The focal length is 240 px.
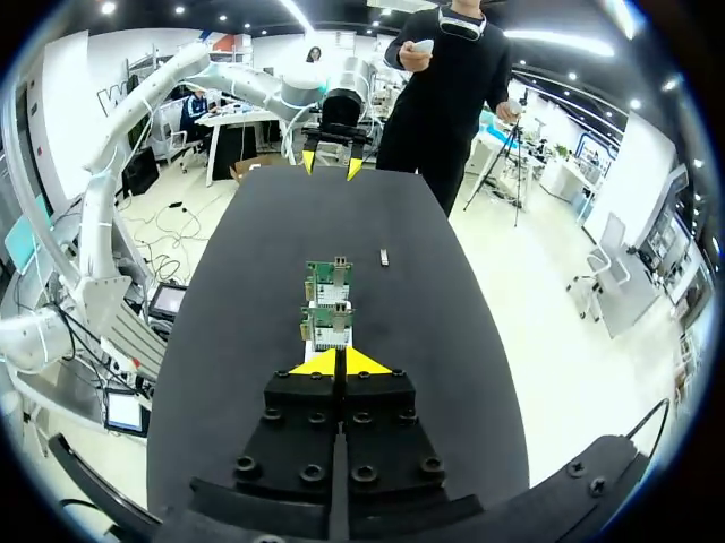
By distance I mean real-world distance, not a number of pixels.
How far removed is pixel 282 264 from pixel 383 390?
18.57 inches

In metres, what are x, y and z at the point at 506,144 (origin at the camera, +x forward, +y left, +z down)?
(1.869, -1.646, -1.262)

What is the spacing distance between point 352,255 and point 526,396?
4.688 feet

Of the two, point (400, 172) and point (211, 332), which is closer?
point (211, 332)

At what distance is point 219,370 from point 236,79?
700mm

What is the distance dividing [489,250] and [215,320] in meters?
2.091

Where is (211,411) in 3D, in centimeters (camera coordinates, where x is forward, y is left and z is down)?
(29.1, 22.7, 24.2)

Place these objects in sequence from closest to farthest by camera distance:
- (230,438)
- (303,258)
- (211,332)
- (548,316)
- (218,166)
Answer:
1. (230,438)
2. (211,332)
3. (303,258)
4. (548,316)
5. (218,166)

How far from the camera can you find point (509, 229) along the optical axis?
2.120 meters

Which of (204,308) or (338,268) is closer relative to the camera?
(338,268)

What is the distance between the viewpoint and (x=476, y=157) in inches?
104.53

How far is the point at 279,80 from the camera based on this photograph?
0.474 metres

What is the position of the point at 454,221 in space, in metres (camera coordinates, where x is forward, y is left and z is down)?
(2.090, -0.997, -0.412)

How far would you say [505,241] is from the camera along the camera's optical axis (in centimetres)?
196.7

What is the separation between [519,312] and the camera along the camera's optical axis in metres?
1.421

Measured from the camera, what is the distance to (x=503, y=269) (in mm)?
1710

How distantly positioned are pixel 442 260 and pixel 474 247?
1.551m

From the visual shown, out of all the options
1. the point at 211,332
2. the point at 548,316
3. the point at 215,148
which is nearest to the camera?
the point at 211,332

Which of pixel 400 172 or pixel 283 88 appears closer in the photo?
pixel 283 88

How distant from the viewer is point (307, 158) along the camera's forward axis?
37.9 cm

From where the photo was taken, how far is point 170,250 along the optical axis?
151.6 centimetres

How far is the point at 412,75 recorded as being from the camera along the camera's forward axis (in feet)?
2.422

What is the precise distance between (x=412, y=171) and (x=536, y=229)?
2292 mm
